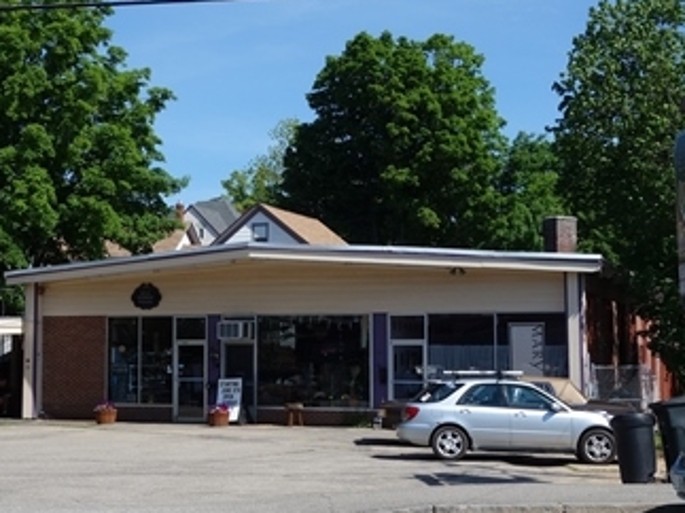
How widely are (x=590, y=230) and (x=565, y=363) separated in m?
14.5

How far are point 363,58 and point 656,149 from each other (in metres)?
19.4

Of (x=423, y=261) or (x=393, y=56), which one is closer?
(x=423, y=261)

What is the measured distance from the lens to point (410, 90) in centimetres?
5589

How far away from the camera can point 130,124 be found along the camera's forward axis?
148 feet

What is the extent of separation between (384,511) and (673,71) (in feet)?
93.1

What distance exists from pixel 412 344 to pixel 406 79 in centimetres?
2614

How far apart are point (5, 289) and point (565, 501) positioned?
31.2m

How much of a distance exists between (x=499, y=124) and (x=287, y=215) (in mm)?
11049

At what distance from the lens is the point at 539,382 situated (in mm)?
24797

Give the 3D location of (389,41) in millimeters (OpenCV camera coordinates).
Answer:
(1938, -9066, 57502)

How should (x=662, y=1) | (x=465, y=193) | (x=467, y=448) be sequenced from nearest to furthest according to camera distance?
(x=467, y=448) → (x=662, y=1) → (x=465, y=193)

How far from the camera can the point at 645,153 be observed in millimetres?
40046

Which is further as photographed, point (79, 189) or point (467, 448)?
point (79, 189)

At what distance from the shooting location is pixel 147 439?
90.6ft

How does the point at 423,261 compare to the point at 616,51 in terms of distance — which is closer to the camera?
the point at 423,261

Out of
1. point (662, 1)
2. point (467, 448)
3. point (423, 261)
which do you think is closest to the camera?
point (467, 448)

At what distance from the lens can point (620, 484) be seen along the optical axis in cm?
1819

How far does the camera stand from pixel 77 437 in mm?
28247

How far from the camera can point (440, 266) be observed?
31.0 m

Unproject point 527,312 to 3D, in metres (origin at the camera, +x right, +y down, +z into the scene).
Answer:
(4.12, 1.26, 30.97)

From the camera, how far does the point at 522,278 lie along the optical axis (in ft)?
102

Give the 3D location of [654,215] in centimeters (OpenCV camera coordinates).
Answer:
(894, -120, 4005)
